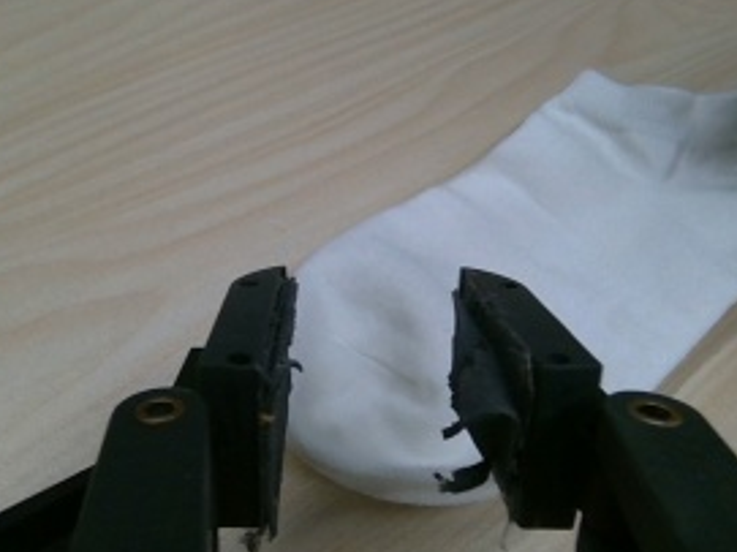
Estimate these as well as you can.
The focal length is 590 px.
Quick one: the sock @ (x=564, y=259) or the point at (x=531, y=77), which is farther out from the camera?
I'd go with the point at (x=531, y=77).
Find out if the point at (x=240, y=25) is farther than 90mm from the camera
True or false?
true
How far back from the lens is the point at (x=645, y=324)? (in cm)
16.7cm from the camera.
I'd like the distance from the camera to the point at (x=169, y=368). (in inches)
It's roughly 5.5in from the lens.
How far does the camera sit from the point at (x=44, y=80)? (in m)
It's roughly 0.190m from the lens.
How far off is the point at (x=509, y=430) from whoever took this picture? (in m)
Looks like 0.076m.
